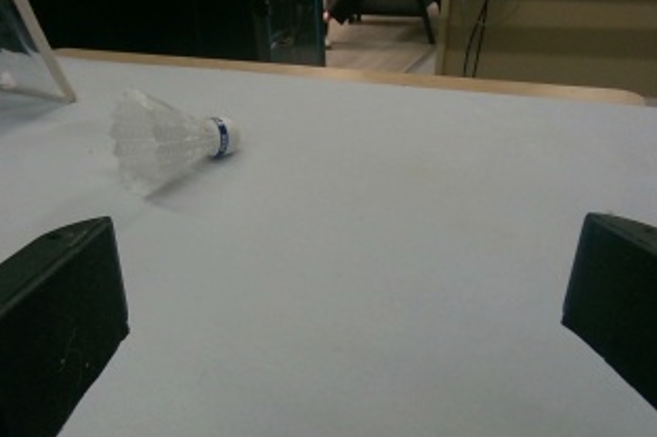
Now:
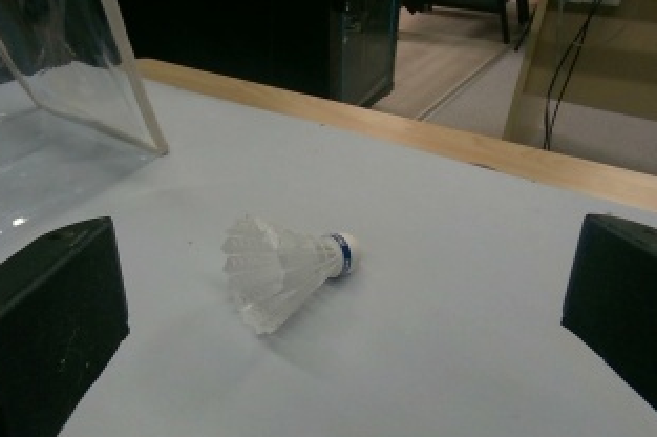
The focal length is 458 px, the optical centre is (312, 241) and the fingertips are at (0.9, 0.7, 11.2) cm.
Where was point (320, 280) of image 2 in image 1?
[198, 154]
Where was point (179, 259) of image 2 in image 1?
[79, 164]
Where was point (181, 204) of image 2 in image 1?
[85, 131]
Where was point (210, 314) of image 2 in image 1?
[104, 191]
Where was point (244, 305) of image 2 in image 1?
[134, 182]
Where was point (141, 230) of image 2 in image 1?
[44, 150]
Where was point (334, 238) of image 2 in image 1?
[214, 120]
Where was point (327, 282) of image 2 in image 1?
[208, 159]
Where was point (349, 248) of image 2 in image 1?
[227, 130]
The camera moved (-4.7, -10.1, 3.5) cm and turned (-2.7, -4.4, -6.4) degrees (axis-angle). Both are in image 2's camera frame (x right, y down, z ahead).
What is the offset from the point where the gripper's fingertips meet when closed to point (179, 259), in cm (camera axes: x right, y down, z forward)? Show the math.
Match in image 1: (79, 164)
Lens distortion: small
With the camera's turn undone = (79, 164) rotated by (2.7, 4.4, 6.4) degrees = (130, 122)
Disparity in y = 122 - 259 = -137 px
Pixels from centre = 122 - 241 = -119 px
Depth = (focal length * move down - pixels from centre * move ahead) / disparity = (458 * (-10.1) - (-119) * 3.5) / (-137) = (-4625.8 - (-416.5)) / (-137) = -4209.3 / (-137) = 30.7 cm
Right of the camera = (x - centre x) * depth / focal length = (179 - 312) * 30.7 / 458 = -8.9 cm
Down from the camera = (y - centre y) * depth / focal length = (259 - 241) * 30.7 / 458 = 1.2 cm
Offset = (right, down, depth) - fingertips = (-8.9, 1.2, 30.7) - (0.9, 0.7, 11.2) = (-9.8, 0.5, 19.5) cm
Would closing now pinch that exact spot? no
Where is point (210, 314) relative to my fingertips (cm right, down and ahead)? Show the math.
Match in image 1: (104, 191)
Lens distortion: small
With the camera's turn undone = (104, 191) rotated by (2.7, 4.4, 6.4) degrees = (151, 150)
Disparity in y = 150 - 314 = -164 px
Pixels from centre = 150 - 241 = -91 px
Depth = (focal length * move down - pixels from centre * move ahead) / disparity = (458 * (-10.1) - (-91) * 3.5) / (-164) = (-4625.8 - (-318.5)) / (-164) = -4307.3 / (-164) = 26.3 cm
Right of the camera = (x - centre x) * depth / focal length = (210 - 312) * 26.3 / 458 = -5.9 cm
Down from the camera = (y - centre y) * depth / focal length = (314 - 241) * 26.3 / 458 = 4.2 cm
Offset = (right, down, depth) - fingertips = (-5.9, 4.2, 26.3) - (0.9, 0.7, 11.2) = (-6.8, 3.5, 15.1) cm
Would closing now pinch that exact spot? no
